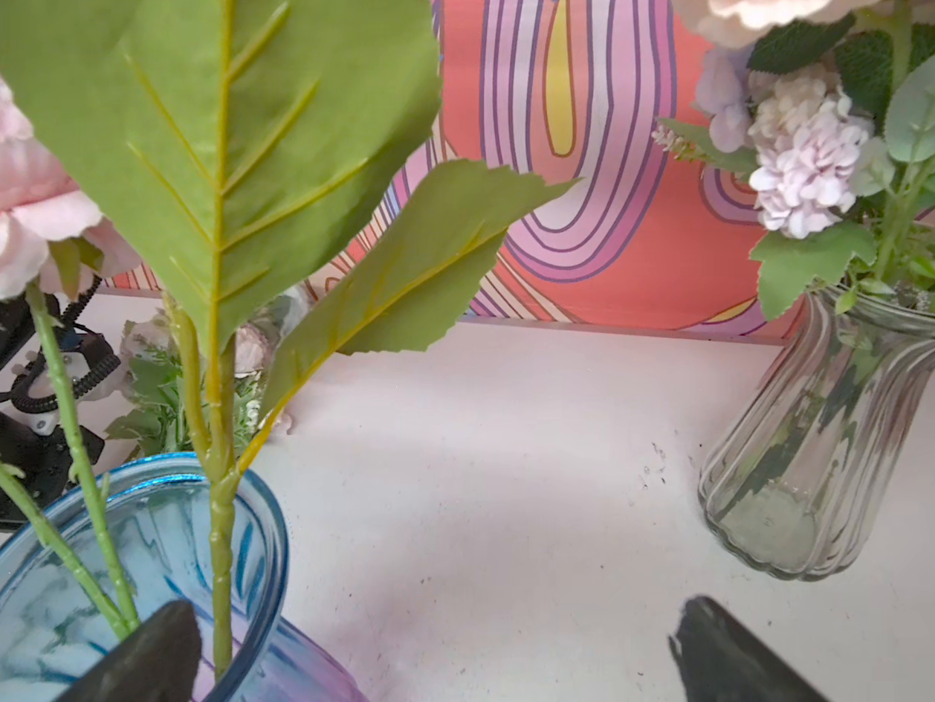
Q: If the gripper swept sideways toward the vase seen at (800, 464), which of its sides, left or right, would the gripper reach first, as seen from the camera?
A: left
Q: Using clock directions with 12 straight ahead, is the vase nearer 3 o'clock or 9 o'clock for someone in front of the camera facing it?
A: 9 o'clock
